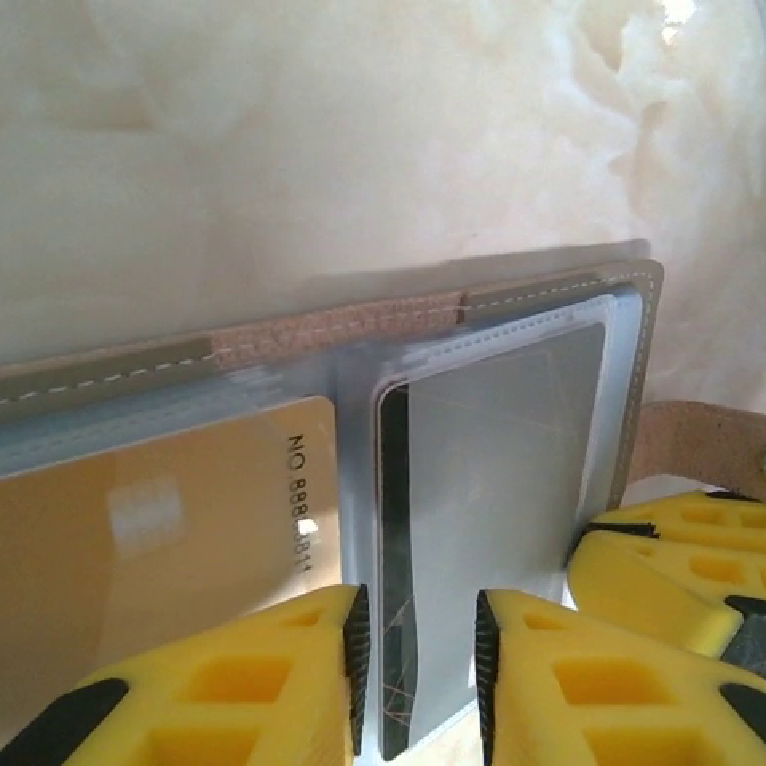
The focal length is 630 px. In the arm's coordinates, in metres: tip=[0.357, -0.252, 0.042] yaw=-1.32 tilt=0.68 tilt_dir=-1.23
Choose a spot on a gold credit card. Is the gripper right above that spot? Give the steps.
Gold credit card: at (69, 567)
Going straight down, the gripper lands at: (348, 548)
Offset right in the image ~ -0.042 m
Offset up in the image ~ 0.015 m (measured parallel to the ground, though from here the point appears below the landing spot)
Image right, in the arm's axes = (cos(yaw), sin(yaw)) = (cos(-1.32), sin(-1.32)) = (0.248, -0.969)
Image up, in the arm's axes = (-sin(yaw), cos(yaw)) = (0.969, 0.248)
Move = offset right * image right + offset up * image up = -0.042 * (0.248, -0.969) + 0.015 * (0.969, 0.248) = (0.004, 0.044) m
Goal = tip + move = (0.357, -0.252) + (0.004, 0.044) = (0.361, -0.208) m
Length of the move = sqrt(0.004**2 + 0.044**2) = 0.044 m
Lined up (within 0.02 m)? 0.044 >= 0.02, so no
